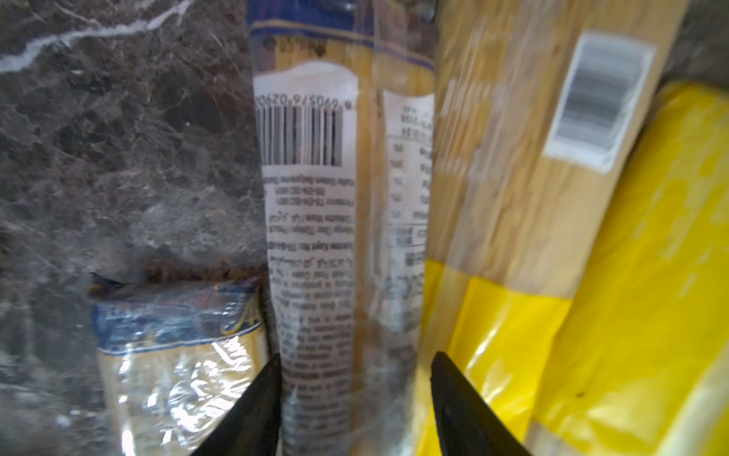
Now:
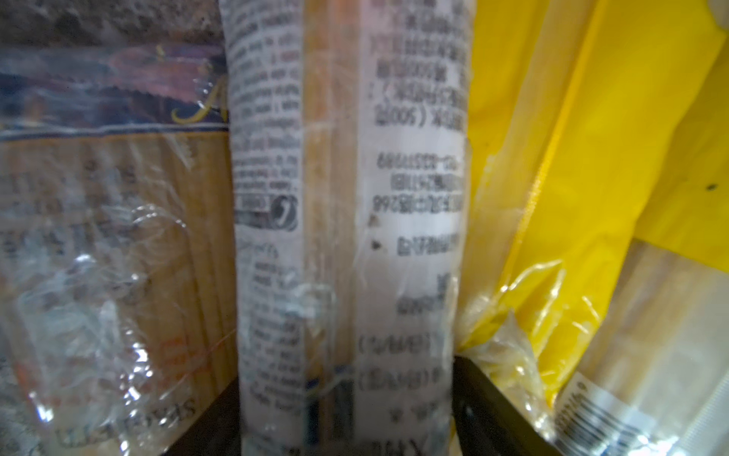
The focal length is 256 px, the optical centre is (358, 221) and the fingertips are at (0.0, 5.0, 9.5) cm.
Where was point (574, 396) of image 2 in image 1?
out of view
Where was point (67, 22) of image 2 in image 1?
[164, 248]
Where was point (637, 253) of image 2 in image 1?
[536, 431]
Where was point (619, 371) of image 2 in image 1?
out of view
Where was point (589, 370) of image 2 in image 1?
out of view
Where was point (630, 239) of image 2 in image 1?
[530, 420]
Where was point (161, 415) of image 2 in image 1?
out of view
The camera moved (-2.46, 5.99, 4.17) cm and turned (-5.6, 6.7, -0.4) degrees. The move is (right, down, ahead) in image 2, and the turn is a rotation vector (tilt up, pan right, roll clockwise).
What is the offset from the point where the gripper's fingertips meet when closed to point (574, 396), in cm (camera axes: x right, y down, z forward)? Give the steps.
Match in image 1: out of view, so can't triangulate
Estimated depth ≈ 8.2 cm
Right of the camera ≈ 6.9 cm
Down from the camera ≈ 5.3 cm
From the fingertips = (right, down, depth) - fingertips = (6.9, 5.3, 8.2) - (0.0, 5.0, 9.5) = (6.9, 0.3, -1.3) cm
Would the fingertips close on that exact spot? no
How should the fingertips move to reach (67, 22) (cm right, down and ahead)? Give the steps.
Match in image 1: (164, 248)
Lens distortion: small
Without the rotation = (164, 248) rotated by (5.6, -6.7, 0.4) degrees = (113, 223)
Shift in y = 223 - 22 = 201 px
Pixels from centre = 223 - 221 = 2 px
Depth = (focal length × move down - pixels from centre × move ahead) / shift = (256 × 5.99 - 2 × 4.17) / 201 = (1533.44 - 8.34) / 201 = 1525.1 / 201 = 7.6 cm
Right of the camera ≈ -8.6 cm
Down from the camera ≈ -5.5 cm
From the fingertips = (right, down, depth) - fingertips = (-8.6, -5.5, 7.6) - (0.0, 5.0, 9.5) = (-8.6, -10.5, -1.9) cm
Would the fingertips close on that exact spot? no
